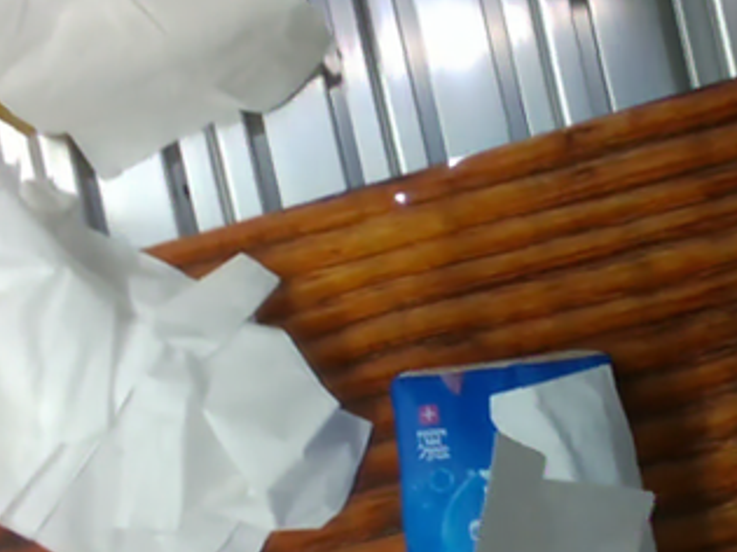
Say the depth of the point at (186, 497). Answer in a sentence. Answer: It's 454 millimeters away.
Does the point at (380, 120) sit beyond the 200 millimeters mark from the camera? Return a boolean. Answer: true
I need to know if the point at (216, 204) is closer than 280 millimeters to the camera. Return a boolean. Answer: false
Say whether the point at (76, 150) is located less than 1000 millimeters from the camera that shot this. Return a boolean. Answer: true
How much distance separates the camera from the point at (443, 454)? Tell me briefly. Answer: 429 millimeters, roughly.
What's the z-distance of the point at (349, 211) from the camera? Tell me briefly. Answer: 490 millimeters from the camera.
